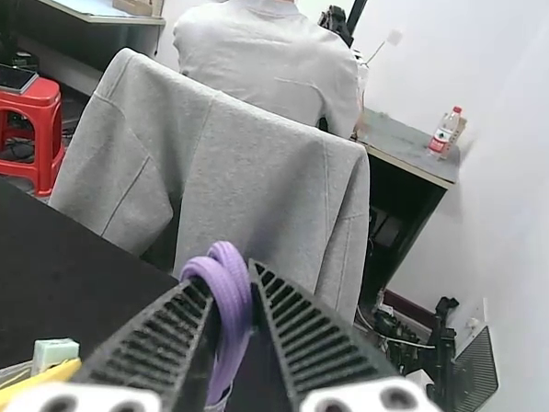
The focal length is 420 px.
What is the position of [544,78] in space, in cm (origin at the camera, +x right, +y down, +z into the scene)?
(93.9, -44.3, 145.0)

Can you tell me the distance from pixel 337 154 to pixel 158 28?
194.8 centimetres

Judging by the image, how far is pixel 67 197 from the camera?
0.807 meters

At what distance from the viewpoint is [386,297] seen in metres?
1.899

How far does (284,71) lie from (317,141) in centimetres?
27.7

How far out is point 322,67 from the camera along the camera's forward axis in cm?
85.5

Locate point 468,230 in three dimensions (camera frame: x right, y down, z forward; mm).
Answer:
(775, 97, 1682)

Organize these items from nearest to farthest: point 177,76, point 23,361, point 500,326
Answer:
point 23,361
point 177,76
point 500,326

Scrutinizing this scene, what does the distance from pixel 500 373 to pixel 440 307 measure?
0.643 metres

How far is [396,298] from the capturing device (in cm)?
187.0

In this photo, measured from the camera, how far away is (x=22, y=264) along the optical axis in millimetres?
554

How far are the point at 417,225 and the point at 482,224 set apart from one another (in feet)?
0.787

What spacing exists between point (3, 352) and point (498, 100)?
1.743 metres

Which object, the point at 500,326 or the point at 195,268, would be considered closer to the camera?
the point at 195,268

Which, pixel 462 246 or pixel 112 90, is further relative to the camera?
pixel 462 246

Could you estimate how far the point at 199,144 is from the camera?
711mm

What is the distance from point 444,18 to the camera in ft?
5.274

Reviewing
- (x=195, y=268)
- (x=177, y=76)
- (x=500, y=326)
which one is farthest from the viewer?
(x=500, y=326)

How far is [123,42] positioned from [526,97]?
1875 millimetres

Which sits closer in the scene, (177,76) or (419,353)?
(177,76)

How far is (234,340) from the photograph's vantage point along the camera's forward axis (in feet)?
0.382

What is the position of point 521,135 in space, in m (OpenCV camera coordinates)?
(0.891, -0.254, 1.511)

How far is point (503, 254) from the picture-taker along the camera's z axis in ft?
5.083
